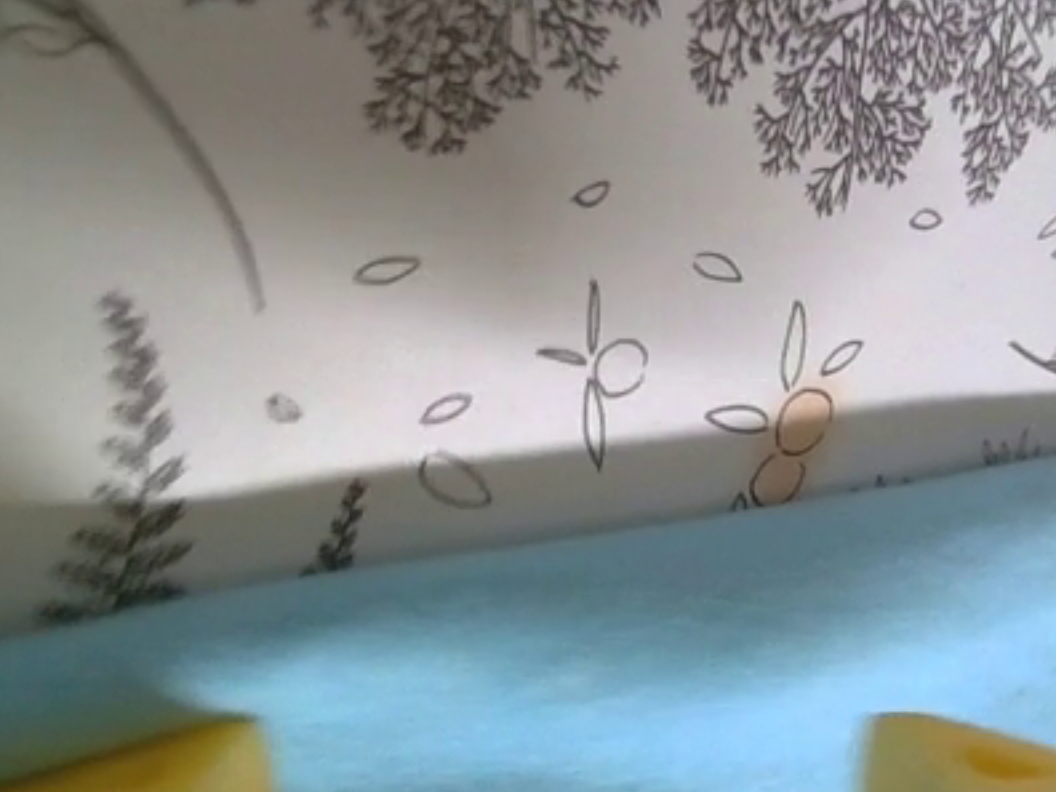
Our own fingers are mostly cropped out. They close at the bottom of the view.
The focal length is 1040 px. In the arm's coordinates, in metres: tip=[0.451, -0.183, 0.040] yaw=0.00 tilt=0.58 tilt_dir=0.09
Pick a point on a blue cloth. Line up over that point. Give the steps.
Blue cloth: pixel (566, 761)
Going straight down, the gripper lands at: (500, 696)
Error right in the image ~ 0.008 m
Error up in the image ~ -0.012 m
Image right, in the arm's axes = (cos(yaw), sin(yaw)) = (cos(0.00), sin(0.00)) = (1.000, 0.000)
Image up, in the arm's axes = (-sin(yaw), cos(yaw)) = (0.000, 1.000)
Move = error right * image right + error up * image up = 0.008 * (1.000, 0.000) + (-0.012) * (0.000, 1.000) = (0.008, -0.012) m
Goal = tip + move = (0.451, -0.183) + (0.008, -0.012) = (0.459, -0.195) m
Distance to move = sqrt(0.008**2 + (-0.012)**2) = 0.014 m
Already lined up (within 0.02 m)? 0.014 < 0.02, so yes
